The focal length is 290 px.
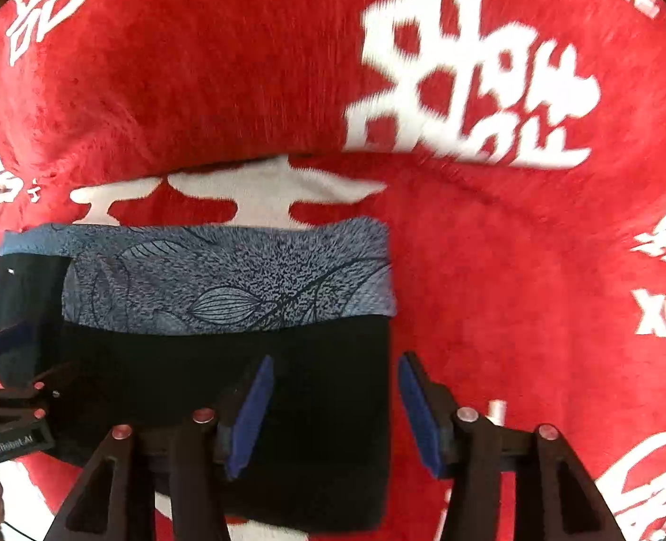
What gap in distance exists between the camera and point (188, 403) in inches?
5.28

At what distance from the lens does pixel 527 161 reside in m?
0.176

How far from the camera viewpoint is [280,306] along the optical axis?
0.152 metres

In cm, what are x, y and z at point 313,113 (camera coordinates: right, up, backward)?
(-1.3, 10.0, -16.5)

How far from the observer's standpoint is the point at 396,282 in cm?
20.5

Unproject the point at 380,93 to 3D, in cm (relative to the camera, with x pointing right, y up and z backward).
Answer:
(2.8, 10.8, -15.2)

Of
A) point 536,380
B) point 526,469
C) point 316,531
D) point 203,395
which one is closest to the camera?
point 526,469

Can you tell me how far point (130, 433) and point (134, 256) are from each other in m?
0.141

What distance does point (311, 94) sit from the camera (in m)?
0.155

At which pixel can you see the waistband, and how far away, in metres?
(228, 280), 0.155 metres

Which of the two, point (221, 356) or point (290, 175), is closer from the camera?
point (221, 356)

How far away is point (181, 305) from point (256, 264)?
52mm

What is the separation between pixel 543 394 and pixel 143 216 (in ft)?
1.284

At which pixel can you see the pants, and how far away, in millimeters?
[228, 370], 140 millimeters

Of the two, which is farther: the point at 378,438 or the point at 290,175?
the point at 290,175

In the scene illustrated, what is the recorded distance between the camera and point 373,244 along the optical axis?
0.554 ft

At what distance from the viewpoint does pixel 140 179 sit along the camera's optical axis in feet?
0.811

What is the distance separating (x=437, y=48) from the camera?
0.414ft

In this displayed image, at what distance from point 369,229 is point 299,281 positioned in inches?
2.08
